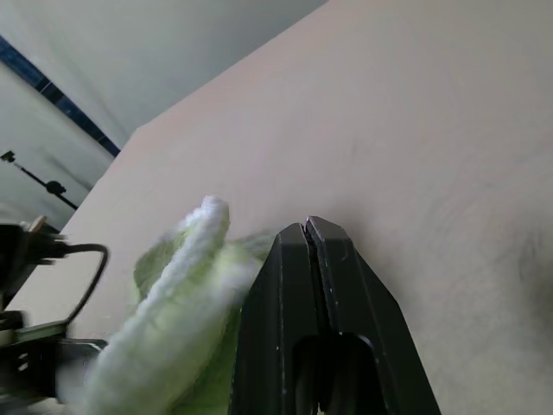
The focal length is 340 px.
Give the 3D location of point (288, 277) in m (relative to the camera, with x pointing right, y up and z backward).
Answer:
(0.003, -0.014, -0.067)

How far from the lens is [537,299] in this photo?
0.129m

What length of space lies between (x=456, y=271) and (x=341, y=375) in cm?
11.6

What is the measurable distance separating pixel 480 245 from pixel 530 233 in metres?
0.019

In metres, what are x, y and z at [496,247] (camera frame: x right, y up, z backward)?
(0.099, -0.018, -0.150)

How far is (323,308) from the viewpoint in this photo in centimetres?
6.5

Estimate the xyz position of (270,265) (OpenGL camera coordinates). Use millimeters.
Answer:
(-1, -13, -74)

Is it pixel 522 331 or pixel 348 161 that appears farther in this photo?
pixel 348 161

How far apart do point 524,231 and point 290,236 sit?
4.91 inches

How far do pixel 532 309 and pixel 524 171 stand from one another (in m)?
0.071

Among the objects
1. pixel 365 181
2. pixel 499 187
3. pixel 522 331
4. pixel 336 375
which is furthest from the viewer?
pixel 365 181

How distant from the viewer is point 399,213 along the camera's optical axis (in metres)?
0.193

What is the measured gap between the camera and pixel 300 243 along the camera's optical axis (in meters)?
0.076

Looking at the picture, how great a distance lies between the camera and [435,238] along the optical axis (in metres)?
0.170

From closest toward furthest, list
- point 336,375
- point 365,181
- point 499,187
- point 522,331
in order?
point 336,375 → point 522,331 → point 499,187 → point 365,181

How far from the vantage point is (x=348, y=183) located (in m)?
0.236

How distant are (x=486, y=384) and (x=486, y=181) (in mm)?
99

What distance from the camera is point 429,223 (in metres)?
0.178

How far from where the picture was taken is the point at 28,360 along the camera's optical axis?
18.2 centimetres

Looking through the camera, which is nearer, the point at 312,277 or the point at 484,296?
the point at 312,277

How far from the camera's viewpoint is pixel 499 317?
132 mm

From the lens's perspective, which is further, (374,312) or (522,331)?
(522,331)

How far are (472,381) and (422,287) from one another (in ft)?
0.141
